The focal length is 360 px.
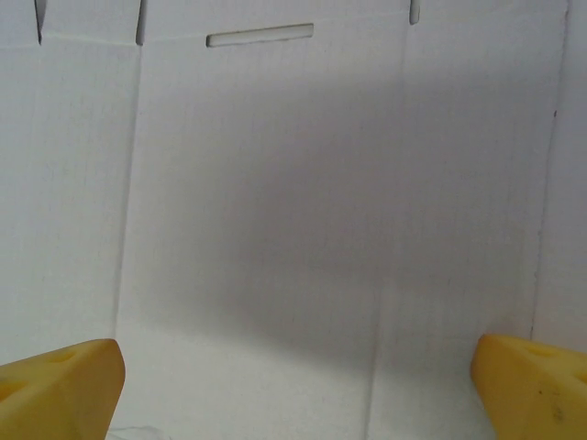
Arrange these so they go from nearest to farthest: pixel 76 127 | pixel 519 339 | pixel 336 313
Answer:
1. pixel 519 339
2. pixel 336 313
3. pixel 76 127

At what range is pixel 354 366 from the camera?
4.15 inches

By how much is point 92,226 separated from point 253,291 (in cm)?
7.4

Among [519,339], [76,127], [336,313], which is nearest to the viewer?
[519,339]

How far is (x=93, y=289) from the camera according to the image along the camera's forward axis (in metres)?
0.14

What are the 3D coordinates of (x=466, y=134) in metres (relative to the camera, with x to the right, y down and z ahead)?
(0.047, -0.023, 0.097)

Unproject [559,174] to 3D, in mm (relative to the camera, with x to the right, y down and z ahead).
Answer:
(67, -11, 90)

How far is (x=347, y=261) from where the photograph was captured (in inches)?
4.22

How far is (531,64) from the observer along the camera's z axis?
3.65 inches

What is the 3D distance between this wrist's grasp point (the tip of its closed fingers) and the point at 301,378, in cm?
2.2

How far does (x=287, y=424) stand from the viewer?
0.11 metres

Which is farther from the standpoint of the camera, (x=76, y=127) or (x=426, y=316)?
(x=76, y=127)

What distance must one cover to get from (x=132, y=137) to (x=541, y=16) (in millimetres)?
135

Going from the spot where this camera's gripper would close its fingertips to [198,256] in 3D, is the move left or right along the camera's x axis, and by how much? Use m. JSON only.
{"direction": "left", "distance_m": 0.035}

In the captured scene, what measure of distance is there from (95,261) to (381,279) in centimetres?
10.9

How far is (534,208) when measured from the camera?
91 mm

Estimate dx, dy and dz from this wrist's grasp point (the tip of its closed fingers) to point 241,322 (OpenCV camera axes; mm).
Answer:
(-19, -2, 25)

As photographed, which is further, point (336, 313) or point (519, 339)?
point (336, 313)

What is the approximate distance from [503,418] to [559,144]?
0.07 metres

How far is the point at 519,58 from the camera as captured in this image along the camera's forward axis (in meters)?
0.09

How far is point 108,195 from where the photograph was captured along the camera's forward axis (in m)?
0.14

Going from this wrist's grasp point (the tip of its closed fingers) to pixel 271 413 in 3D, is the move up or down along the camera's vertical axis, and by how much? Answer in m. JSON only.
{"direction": "down", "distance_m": 0.026}

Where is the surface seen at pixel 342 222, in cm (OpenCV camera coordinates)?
(1.4, 0.1, 10.8)

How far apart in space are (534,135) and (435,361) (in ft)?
0.22

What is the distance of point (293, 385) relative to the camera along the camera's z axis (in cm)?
11.1

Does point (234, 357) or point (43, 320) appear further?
point (43, 320)

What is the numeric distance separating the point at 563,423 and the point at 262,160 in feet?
0.32
